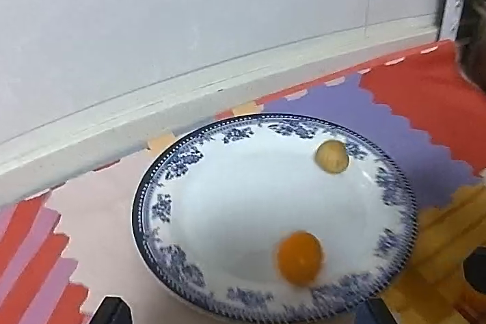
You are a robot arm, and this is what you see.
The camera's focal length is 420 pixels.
Q1. Which is further off, the orange fruit seen at 299,258 or the small yellow-brown fruit seen at 331,156?
A1. the small yellow-brown fruit

Q2. depth of the tiled wall ledge seen at 42,7
Report lengths in m. A rough figure will do.
A2. 0.27 meters

Q3. What's the minimum gripper opening that fits around the orange fruit seen at 299,258 (m)? A rough figure will do.
A3. 0.03 meters

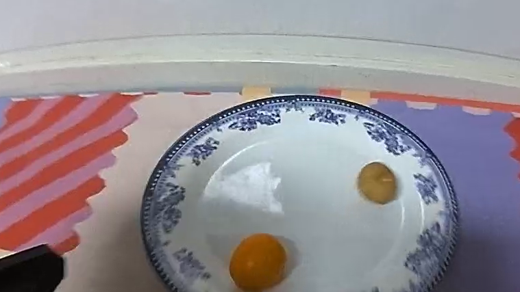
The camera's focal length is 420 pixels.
Q4. Which is further off, the small yellow-brown fruit seen at 378,181 or the orange fruit seen at 257,260?
A4. the small yellow-brown fruit

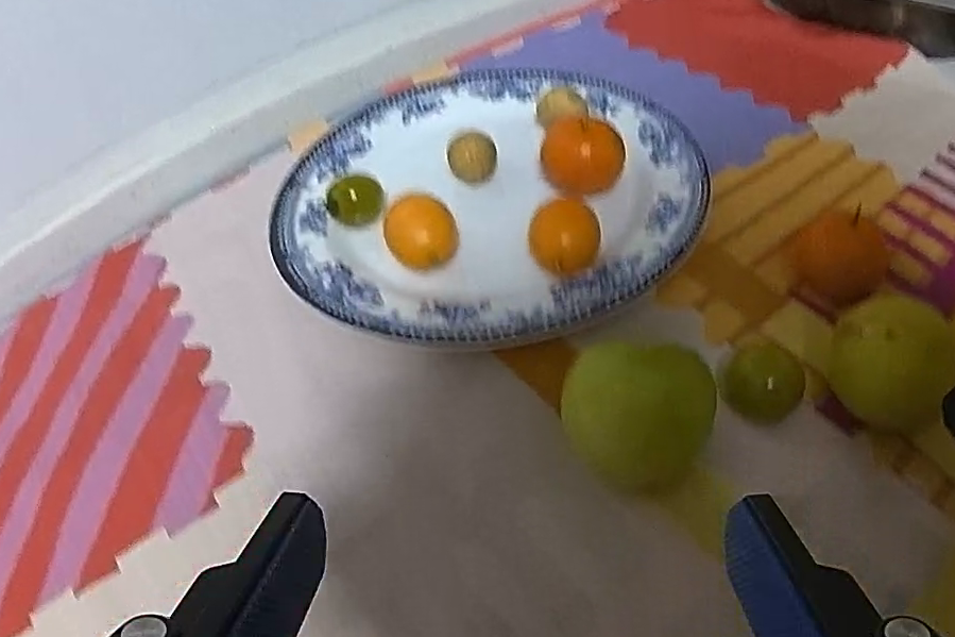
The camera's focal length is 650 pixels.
Q5. Which is further off, the plate seen at 671,186 or the small green fruit seen at 764,380?
A5. the plate

